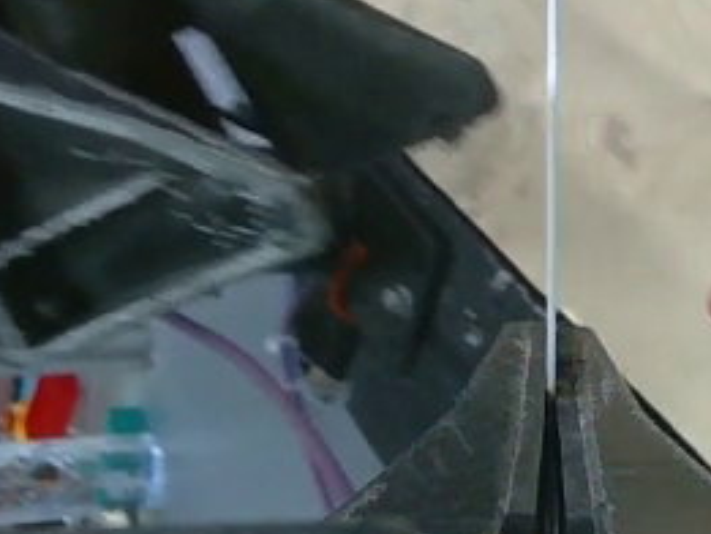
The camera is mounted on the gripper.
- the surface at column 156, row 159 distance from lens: 20.9 cm
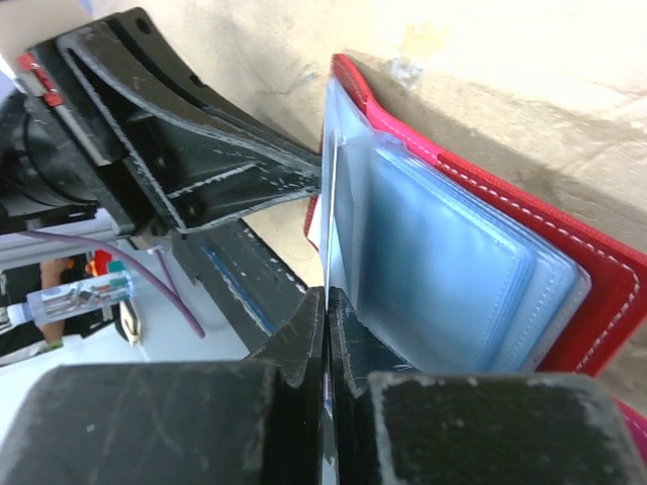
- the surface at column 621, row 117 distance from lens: 10.6 cm
